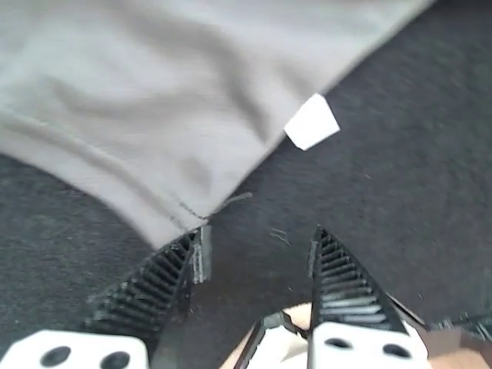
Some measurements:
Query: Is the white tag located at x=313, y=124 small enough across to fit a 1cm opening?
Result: No.
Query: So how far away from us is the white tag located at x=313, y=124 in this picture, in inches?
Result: Close to 7.0in.
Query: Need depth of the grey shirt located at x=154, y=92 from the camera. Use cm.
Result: Somewhere near 15.3cm.
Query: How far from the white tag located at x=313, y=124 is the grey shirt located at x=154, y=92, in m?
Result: I get 0.079m.
